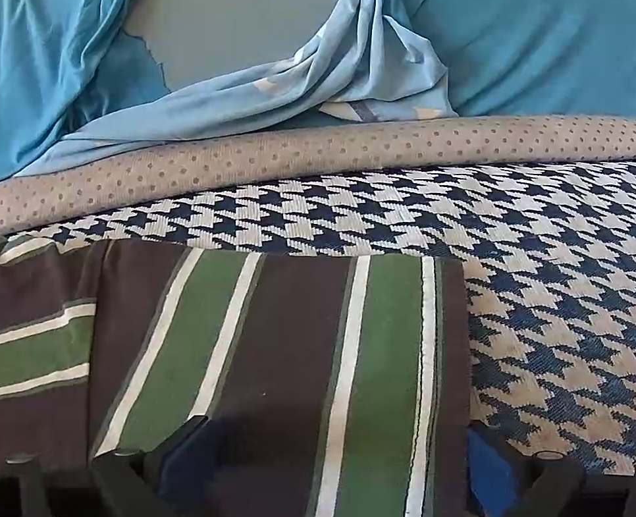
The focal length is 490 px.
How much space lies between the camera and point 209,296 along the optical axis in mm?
204

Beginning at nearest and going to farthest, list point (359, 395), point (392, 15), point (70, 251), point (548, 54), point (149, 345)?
point (359, 395), point (149, 345), point (70, 251), point (392, 15), point (548, 54)

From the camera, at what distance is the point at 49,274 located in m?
0.214

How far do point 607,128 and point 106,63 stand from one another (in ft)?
1.131

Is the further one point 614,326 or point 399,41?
point 399,41

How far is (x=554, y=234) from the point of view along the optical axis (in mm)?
233

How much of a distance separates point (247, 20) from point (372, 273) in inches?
7.21

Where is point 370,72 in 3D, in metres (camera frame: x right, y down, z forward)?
(0.031, -0.114, 0.285)

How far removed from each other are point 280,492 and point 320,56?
234 millimetres

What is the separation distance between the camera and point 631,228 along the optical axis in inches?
9.36

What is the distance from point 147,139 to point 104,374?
0.504 ft

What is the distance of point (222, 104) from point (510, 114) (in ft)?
0.632

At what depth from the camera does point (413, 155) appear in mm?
286

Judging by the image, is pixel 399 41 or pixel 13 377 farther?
pixel 399 41

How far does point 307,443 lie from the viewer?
0.151 metres

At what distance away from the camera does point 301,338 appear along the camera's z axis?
0.604 ft

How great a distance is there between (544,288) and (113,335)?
0.619ft

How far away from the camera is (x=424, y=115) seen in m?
0.299

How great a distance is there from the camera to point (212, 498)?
13.8 cm

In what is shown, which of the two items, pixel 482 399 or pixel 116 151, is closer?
pixel 482 399

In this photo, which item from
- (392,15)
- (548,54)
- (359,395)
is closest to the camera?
(359,395)

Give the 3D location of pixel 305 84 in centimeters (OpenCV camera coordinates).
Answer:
(-0.8, -10.2, 27.5)

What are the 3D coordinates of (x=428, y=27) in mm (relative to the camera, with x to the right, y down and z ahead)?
(70, -153, 292)
